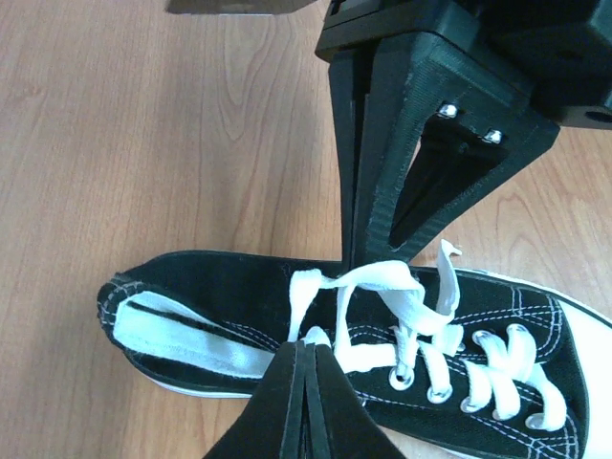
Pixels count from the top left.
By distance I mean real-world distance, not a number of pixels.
The spot at pixel (87, 105) and the spot at pixel (555, 229) are 302 mm apart.
The spot at pixel (588, 312) and the spot at pixel (324, 44) are 177 mm apart.
The spot at pixel (71, 28) and the spot at pixel (540, 21) are 273 mm apart.
Looking through the camera, the spot at pixel (588, 312) is about 182 mm away.
Between the spot at pixel (557, 165) and the spot at pixel (540, 21), the greater distance from the camera belongs to the spot at pixel (557, 165).
